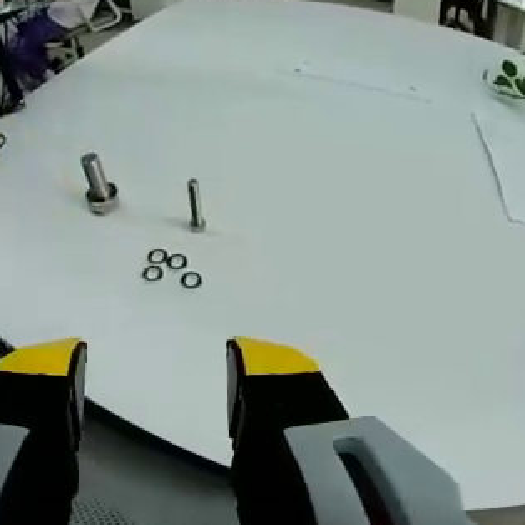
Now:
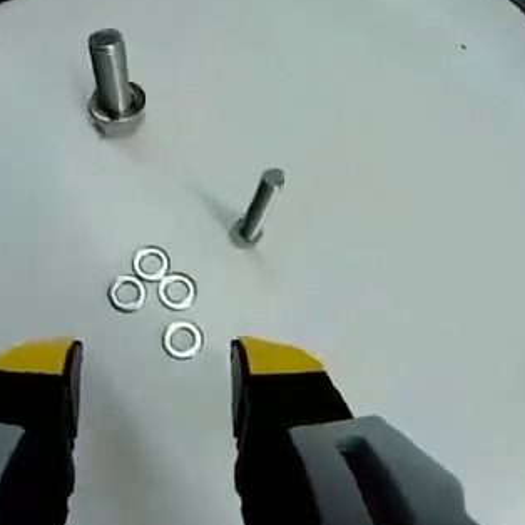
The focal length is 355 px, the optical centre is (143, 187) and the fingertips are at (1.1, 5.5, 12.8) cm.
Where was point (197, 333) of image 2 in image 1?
[197, 273]
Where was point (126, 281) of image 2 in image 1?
[149, 266]
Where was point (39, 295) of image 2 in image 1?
[104, 295]
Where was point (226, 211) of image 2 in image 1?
[180, 220]
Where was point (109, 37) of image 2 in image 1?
[91, 157]
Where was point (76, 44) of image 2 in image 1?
[56, 172]
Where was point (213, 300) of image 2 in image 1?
[196, 258]
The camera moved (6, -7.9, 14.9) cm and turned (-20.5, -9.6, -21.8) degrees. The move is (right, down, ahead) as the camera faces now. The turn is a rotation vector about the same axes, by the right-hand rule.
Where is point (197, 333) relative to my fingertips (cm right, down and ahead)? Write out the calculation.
Same point in image 1: (197, 273)
Lens distortion: large, but it mostly cancels out here
With the camera's turn undone = (197, 273) rotated by (20.5, 9.6, 21.8) degrees = (244, 173)
Disparity in y = 173 − 333 = -160 px
Pixels from centre = 173 − 187 = -14 px
Depth = (focal length × move down − pixels from centre × move ahead) ÷ disparity = (355 × (-7.9) − (-14) × 14.9) ÷ (-160) = (-2804.5 − (-208.6)) ÷ (-160) = -2595.9 ÷ (-160) = 16.2 cm
Right of the camera ≈ 2.6 cm
Down from the camera ≈ 7.2 cm
From the fingertips = (right, down, depth) − fingertips = (2.6, 7.2, 16.2) − (1.1, 5.5, 12.8) = (1.5, 1.7, 3.4) cm
Between the fingers? no
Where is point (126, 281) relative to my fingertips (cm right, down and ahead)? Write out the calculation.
Same point in image 1: (149, 266)
Lens distortion: small
With the camera's turn undone = (149, 266) rotated by (20.5, 9.6, 21.8) degrees = (202, 148)
Disparity in y = 148 − 281 = -133 px
Pixels from centre = 148 − 187 = -39 px
Depth = (focal length × move down − pixels from centre × move ahead) ÷ disparity = (355 × (-7.9) − (-39) × 14.9) ÷ (-133) = (-2804.5 − (-581.1)) ÷ (-133) = -2223.4 ÷ (-133) = 16.7 cm
Right of the camera ≈ -0.8 cm
Down from the camera ≈ 4.6 cm
From the fingertips = (right, down, depth) − fingertips = (-0.8, 4.6, 16.7) − (1.1, 5.5, 12.8) = (-1.9, -0.9, 3.9) cm
Between the fingers? no
